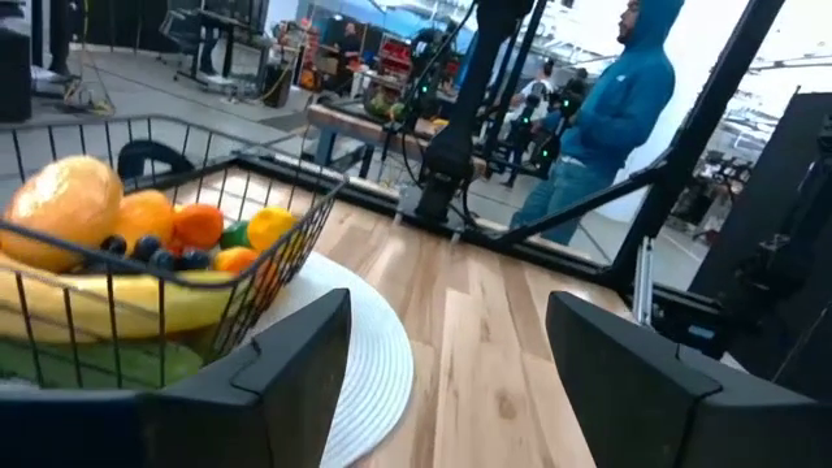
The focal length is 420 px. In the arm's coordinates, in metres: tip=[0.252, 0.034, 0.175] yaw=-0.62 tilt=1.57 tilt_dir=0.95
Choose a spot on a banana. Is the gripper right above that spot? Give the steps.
Banana: at (117, 306)
Going straight down, the gripper lands: below the picture
Gap right in the picture ≈ -0.155 m
Gap up in the picture ≈ 0.110 m
Picture right, in the arm's axes = (cos(yaw), sin(yaw)) = (cos(-0.62), sin(-0.62)) = (0.814, -0.581)
Picture up, in the arm's axes = (-sin(yaw), cos(yaw)) = (0.581, 0.814)
Move = gap right * picture right + gap up * picture up = -0.155 * (0.814, -0.581) + 0.110 * (0.581, 0.814) = (-0.062, 0.180) m
New position = tip + move = (0.252, 0.034) + (-0.062, 0.180) = (0.190, 0.214) m
Length of the move = sqrt((-0.062)^2 + 0.180^2) = 0.190 m
Lined up (within 0.02 m)? 0.190 >= 0.02, so no
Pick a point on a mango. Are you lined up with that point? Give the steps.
Mango: at (65, 202)
Going straight down, the gripper lands: below the picture
Gap right in the picture ≈ -0.241 m
Gap up in the picture ≈ 0.182 m
Picture right, in the arm's axes = (cos(yaw), sin(yaw)) = (cos(-0.62), sin(-0.62)) = (0.814, -0.581)
Picture up, in the arm's axes = (-sin(yaw), cos(yaw)) = (0.581, 0.814)
Move = gap right * picture right + gap up * picture up = -0.241 * (0.814, -0.581) + 0.182 * (0.581, 0.814) = (-0.090, 0.288) m
New position = tip + move = (0.252, 0.034) + (-0.090, 0.288) = (0.162, 0.322) m
Length of the move = sqrt((-0.090)^2 + 0.288^2) = 0.302 m
Lined up (within 0.02 m)? 0.302 >= 0.02, so no
